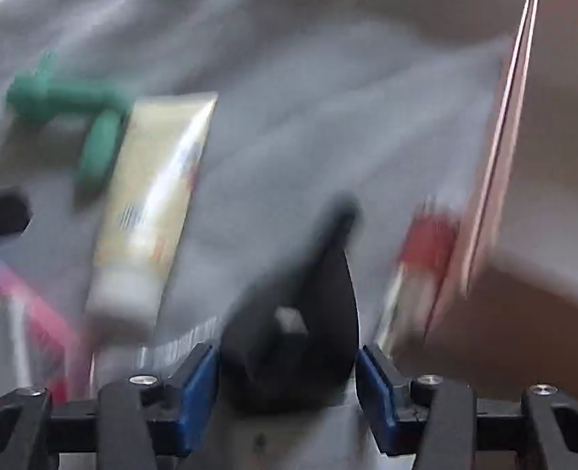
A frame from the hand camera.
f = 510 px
Find the distance between the spot at pixel (339,442) and the spot at pixel (6,430). Answer in inches. Roughly is fine. Don't use digits. five inches
What distance separates the spot at pixel (458,126) from the camera, in inches? Roughly is fine. Don't use digits. ten inches
Work out how far the spot at pixel (339,442) is from the camera's viewpoint. Answer in inches. Roughly is fine. Don't use digits. seven inches
